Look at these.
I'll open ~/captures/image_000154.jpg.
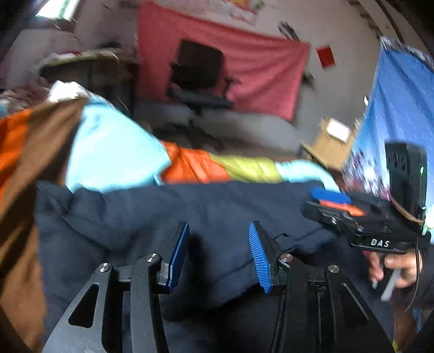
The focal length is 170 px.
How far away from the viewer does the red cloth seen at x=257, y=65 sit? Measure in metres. 1.40 metres.
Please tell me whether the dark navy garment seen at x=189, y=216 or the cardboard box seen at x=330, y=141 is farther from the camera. The cardboard box.
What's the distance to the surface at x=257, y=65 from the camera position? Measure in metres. 1.40 metres.
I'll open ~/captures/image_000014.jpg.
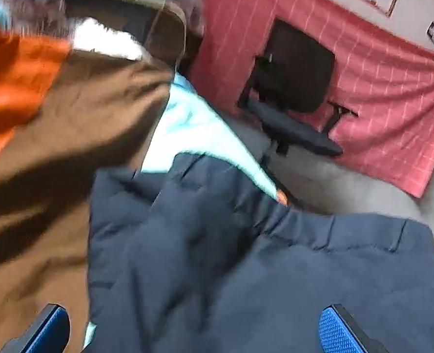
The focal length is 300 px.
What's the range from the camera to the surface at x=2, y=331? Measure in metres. 0.15 metres.
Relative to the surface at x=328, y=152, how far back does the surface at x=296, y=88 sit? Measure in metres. 0.22 metres.
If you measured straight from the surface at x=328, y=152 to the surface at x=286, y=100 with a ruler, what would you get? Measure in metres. 0.42 metres.
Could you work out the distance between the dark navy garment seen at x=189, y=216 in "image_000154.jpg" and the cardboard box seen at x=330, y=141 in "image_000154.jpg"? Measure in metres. 1.58 metres.
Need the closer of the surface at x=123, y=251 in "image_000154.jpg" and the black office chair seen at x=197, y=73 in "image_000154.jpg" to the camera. The surface at x=123, y=251 in "image_000154.jpg".
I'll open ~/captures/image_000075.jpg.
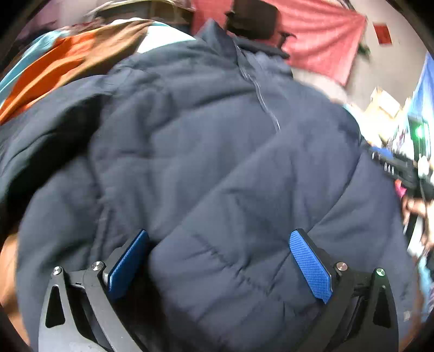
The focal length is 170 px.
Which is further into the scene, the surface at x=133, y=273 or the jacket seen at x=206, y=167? The jacket seen at x=206, y=167.
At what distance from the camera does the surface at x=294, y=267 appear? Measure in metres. 0.10 metres.
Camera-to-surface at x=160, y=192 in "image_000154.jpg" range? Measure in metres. 0.18 metres.
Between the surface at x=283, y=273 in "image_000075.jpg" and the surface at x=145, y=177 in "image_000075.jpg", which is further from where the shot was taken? The surface at x=145, y=177 in "image_000075.jpg".
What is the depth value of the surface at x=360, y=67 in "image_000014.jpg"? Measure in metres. 1.63 metres.
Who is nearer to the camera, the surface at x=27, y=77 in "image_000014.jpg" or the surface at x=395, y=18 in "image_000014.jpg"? The surface at x=27, y=77 in "image_000014.jpg".
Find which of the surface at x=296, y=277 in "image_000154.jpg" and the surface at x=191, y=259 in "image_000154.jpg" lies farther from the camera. The surface at x=191, y=259 in "image_000154.jpg".
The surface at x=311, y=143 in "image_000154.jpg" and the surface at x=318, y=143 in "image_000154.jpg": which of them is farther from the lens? The surface at x=311, y=143 in "image_000154.jpg".
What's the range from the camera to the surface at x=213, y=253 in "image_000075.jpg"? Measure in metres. 0.10 metres.
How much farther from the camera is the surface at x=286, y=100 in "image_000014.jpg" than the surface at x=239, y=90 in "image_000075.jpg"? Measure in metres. 1.41 metres.
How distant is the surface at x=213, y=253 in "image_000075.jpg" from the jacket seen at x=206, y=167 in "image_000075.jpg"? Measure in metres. 0.07 metres.
